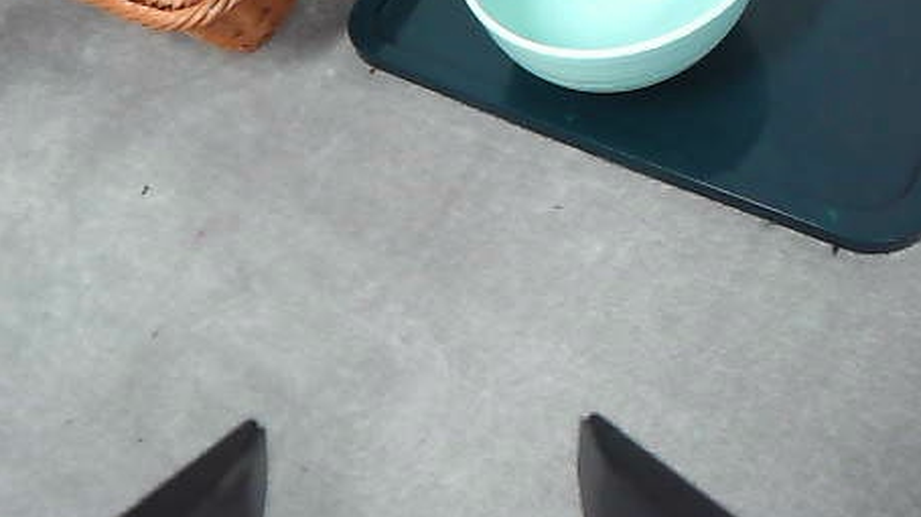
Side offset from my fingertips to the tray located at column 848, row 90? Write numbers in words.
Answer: Right seventeen centimetres
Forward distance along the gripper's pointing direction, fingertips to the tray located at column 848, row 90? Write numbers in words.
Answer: Twenty-five centimetres
